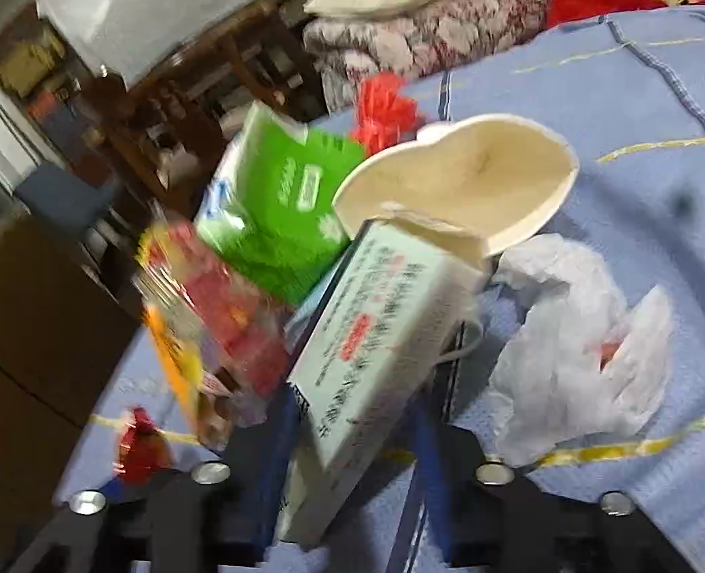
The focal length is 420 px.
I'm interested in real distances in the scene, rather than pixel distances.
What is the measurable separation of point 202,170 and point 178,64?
0.30m

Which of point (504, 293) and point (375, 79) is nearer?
point (504, 293)

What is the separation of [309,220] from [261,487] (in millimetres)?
116

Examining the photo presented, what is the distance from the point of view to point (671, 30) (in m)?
0.23

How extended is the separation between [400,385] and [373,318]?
0.063ft

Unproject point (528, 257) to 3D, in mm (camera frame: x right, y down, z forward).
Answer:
(55, -9, 122)

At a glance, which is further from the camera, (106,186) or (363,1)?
(106,186)

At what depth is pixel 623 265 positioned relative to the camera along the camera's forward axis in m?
0.13

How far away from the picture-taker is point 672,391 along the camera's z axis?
9.4 cm

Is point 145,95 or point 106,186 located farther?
point 106,186

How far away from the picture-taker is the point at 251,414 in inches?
6.32

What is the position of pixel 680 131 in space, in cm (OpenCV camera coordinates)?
(17.1, -8.1, 15.7)

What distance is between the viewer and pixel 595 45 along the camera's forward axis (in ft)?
0.87

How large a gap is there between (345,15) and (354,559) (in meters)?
1.08

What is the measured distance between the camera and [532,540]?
0.06 meters

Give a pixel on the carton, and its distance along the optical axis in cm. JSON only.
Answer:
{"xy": [373, 344], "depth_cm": 10.8}

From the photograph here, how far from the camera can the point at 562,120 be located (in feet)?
0.71

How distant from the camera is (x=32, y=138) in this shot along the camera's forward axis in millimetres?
2300
